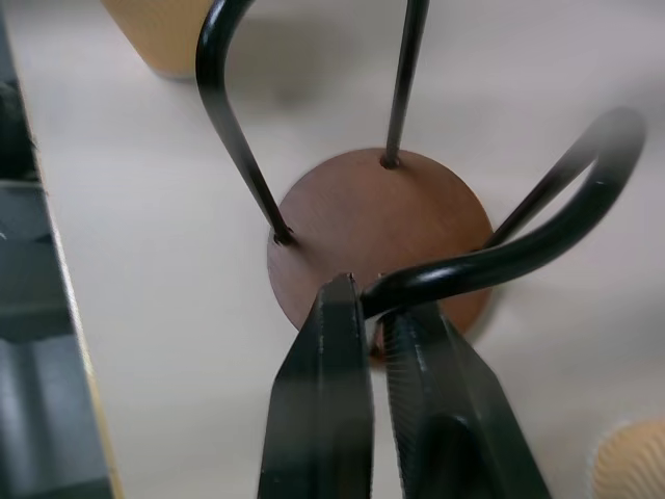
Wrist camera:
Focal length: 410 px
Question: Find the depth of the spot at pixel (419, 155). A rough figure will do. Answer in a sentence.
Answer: From the lens, the spot at pixel (419, 155) is about 21 cm away.

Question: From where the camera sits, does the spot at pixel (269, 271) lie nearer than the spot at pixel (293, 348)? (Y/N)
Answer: N

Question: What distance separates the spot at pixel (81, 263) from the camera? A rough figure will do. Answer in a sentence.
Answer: The distance between the lens and the spot at pixel (81, 263) is 20 cm.

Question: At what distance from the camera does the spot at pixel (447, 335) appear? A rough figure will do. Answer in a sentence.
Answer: In camera coordinates, the spot at pixel (447, 335) has a depth of 7 cm.

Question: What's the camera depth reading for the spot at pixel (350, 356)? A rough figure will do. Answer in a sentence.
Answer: The photo places the spot at pixel (350, 356) at a depth of 7 cm.

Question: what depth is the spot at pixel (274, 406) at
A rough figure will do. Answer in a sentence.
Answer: The estimated depth of the spot at pixel (274, 406) from the camera is 6 cm.

